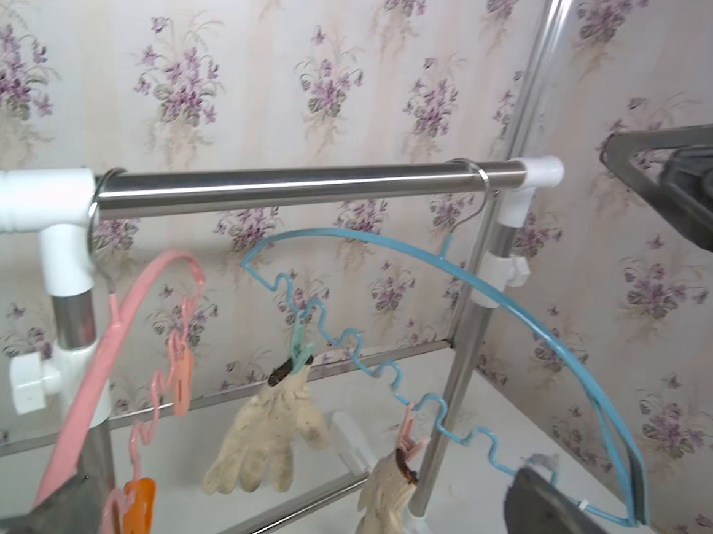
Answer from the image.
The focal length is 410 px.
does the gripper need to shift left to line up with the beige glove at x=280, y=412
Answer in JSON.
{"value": true}
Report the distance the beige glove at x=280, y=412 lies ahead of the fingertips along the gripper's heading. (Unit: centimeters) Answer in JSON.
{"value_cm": 29.6}
